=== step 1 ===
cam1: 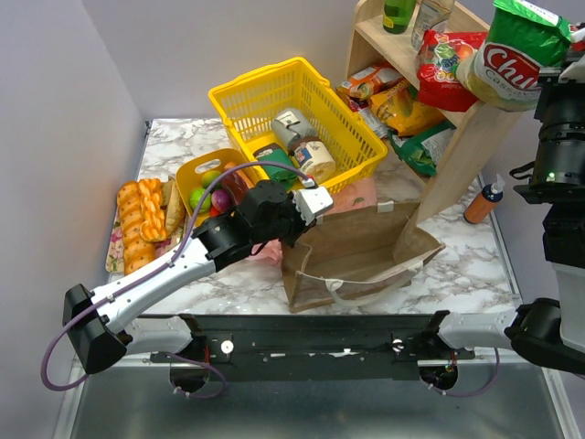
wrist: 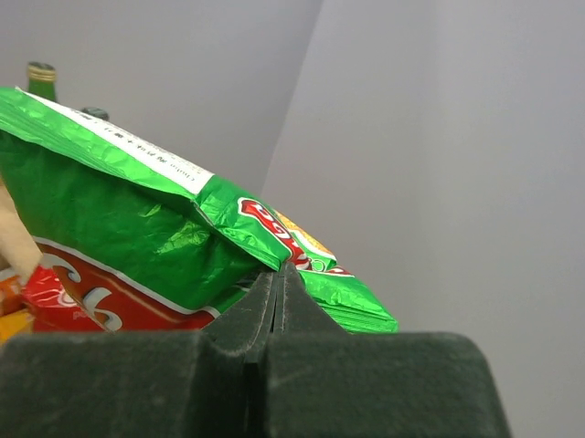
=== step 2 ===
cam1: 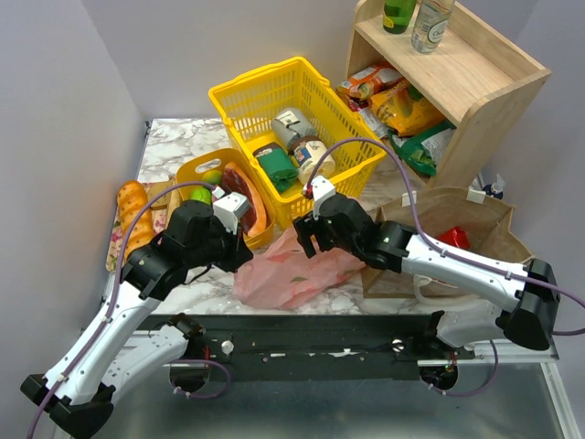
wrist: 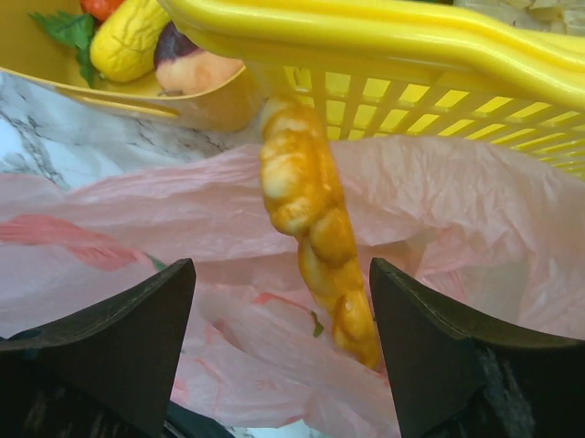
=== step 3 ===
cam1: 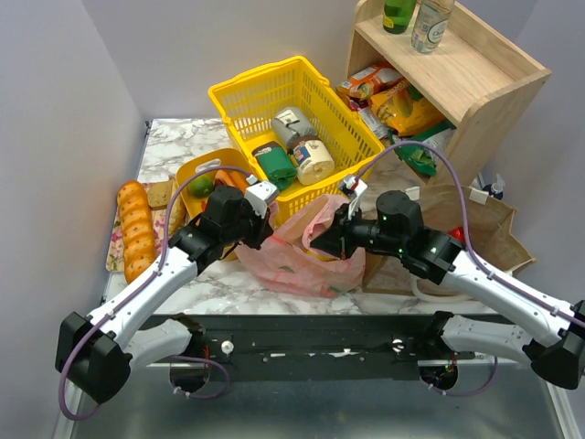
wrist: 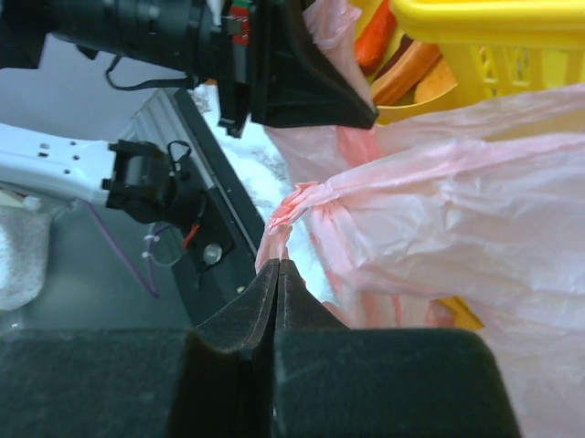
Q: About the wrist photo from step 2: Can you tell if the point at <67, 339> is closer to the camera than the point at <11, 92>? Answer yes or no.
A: yes
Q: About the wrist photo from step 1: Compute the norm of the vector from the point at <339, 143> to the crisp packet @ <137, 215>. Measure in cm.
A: 52.0
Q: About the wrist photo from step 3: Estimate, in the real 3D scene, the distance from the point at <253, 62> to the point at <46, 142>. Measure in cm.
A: 30.9
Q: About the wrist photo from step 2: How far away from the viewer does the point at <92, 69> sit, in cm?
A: 31.9
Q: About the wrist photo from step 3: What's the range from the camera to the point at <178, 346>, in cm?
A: 3.4
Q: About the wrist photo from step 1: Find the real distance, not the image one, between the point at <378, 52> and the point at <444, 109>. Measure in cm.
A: 15.5
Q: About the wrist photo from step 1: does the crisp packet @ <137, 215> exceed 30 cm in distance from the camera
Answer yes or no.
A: no
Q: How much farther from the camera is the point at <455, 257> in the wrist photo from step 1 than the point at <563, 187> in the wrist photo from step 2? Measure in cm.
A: 27.2
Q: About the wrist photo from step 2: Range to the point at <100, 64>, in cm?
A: 29.9
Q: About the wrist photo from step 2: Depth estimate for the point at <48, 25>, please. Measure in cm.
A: 28.8
